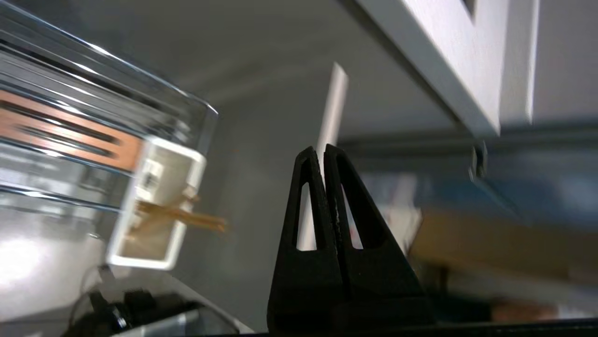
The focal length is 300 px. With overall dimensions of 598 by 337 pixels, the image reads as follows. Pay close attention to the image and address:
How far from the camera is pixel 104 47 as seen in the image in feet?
1.889

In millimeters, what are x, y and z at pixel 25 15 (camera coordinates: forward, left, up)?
(524, 458, 271)

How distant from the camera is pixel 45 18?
518 millimetres

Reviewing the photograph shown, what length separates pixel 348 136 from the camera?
0.806m

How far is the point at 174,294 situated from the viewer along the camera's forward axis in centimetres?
89.9

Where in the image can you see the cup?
(161, 164)

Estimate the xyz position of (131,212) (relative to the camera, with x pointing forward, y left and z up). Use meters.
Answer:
(0.369, 0.198, -0.047)

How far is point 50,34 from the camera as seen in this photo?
0.557m

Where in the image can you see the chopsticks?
(191,216)

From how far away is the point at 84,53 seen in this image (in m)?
0.610

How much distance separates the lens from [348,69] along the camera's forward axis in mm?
478

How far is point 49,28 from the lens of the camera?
21.37 inches
